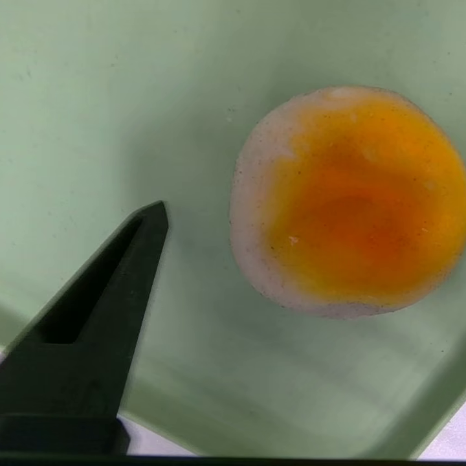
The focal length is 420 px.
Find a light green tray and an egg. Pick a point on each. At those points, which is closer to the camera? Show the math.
Light green tray: pixel (68, 110), depth ~ 13.6 cm
Egg: pixel (353, 193), depth ~ 10.5 cm
Depths: 10.5 < 13.6
Answer: egg
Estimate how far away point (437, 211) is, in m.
0.106
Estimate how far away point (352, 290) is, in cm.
11.0
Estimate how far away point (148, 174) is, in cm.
14.0
